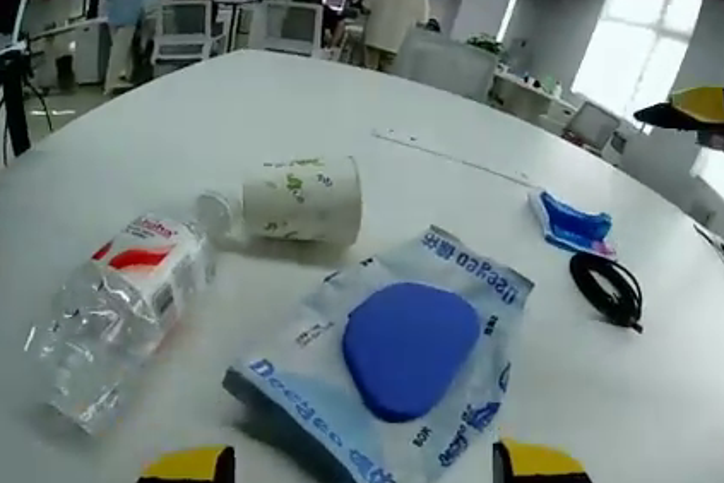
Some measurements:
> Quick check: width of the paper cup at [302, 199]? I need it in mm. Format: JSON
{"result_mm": 80}
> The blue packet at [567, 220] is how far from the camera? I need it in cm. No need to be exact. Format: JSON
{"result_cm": 41}
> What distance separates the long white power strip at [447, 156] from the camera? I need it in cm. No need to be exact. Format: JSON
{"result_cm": 50}
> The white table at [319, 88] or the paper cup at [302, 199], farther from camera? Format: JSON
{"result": "white table"}
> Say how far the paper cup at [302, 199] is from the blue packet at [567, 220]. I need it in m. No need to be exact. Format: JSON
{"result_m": 0.35}
